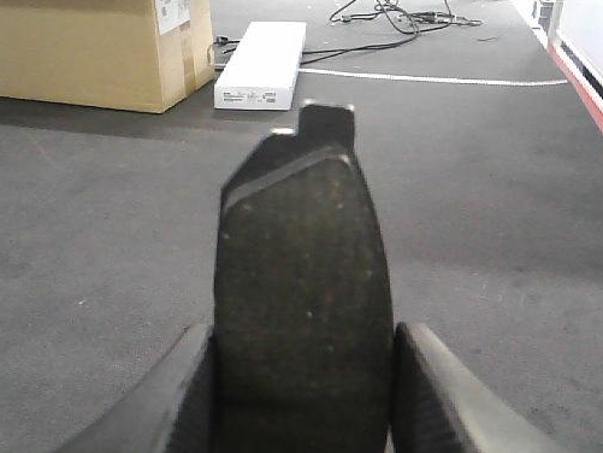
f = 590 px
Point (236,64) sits 1.17 m from the camera.
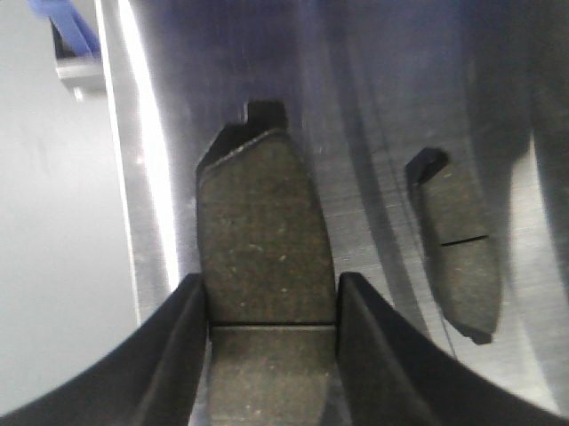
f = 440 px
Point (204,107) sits 0.28 m from the camera.
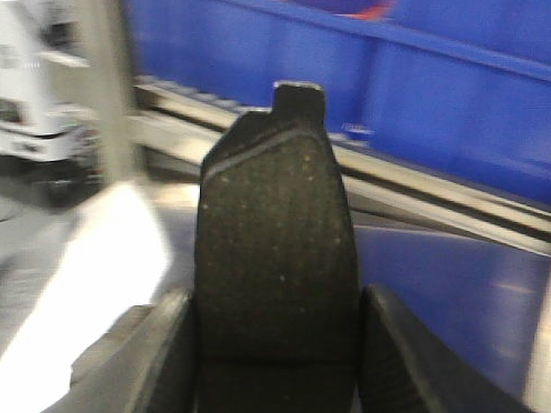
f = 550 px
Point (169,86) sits 0.88 m from the camera.
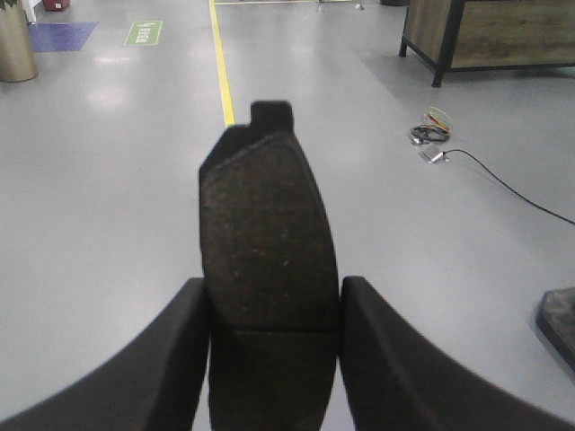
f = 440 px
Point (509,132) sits 2.36 m from the camera.
